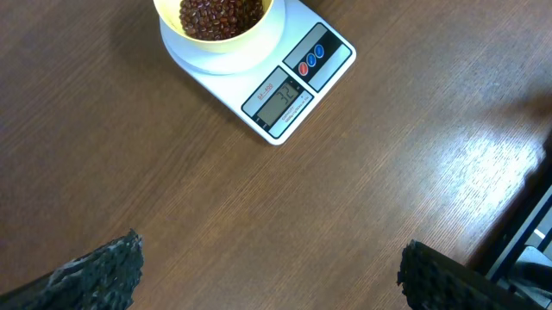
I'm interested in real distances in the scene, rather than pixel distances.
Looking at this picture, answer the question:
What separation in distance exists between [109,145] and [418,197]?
36.9 cm

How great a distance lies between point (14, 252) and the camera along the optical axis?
311 mm

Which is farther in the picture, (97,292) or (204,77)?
(204,77)

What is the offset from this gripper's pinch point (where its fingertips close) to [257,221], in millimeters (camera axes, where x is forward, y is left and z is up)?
(224, 20, -42)

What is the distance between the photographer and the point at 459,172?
0.329 meters

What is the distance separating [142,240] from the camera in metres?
0.315

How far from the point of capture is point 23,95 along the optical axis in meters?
0.337

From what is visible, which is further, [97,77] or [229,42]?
[97,77]

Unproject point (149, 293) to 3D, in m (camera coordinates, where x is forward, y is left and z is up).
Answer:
(0.307, 0.140, -0.152)

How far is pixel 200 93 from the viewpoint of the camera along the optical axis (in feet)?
1.113

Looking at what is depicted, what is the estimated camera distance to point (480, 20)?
35.6 cm

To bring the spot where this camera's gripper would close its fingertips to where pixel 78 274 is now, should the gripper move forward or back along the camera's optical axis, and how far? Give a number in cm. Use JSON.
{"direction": "back", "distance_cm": 2.9}

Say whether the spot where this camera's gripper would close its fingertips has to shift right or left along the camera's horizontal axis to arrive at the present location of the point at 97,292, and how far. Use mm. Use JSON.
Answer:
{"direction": "left", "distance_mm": 46}

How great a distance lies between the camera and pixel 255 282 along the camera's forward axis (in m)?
0.310

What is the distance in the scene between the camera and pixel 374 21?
35.4 cm

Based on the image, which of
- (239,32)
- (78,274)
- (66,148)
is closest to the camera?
(78,274)

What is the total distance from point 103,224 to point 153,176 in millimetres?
77

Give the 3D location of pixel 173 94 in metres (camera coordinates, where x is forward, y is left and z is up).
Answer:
(0.339, 0.124, 0.074)

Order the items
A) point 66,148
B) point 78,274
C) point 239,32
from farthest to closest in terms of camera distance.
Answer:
point 66,148, point 239,32, point 78,274

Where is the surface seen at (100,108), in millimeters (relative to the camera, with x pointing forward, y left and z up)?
(335, 212, 56)

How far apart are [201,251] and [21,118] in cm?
27.0

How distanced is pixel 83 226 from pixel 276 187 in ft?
0.737

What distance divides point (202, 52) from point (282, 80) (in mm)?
93

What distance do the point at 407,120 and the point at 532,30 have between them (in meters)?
0.206

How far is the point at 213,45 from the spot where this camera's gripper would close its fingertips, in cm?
23.1

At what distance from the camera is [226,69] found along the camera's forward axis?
1.009 ft

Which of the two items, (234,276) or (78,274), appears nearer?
(78,274)
